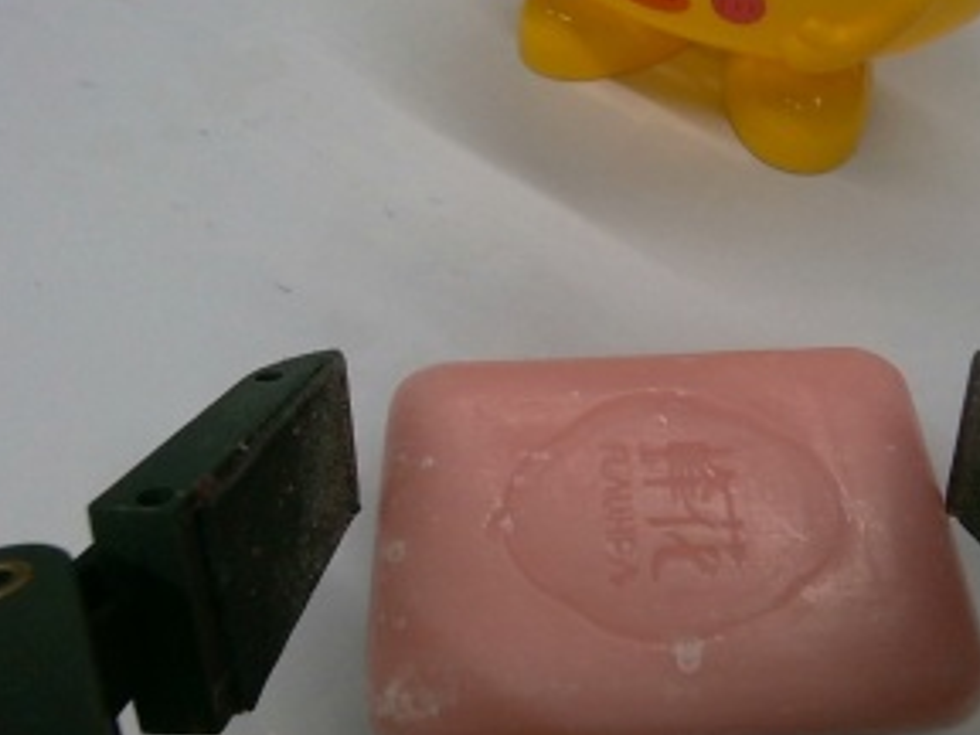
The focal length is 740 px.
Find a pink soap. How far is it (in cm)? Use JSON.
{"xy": [668, 576], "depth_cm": 7.8}
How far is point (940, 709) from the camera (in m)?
0.09
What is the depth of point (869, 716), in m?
0.09
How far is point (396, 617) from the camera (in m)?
0.08
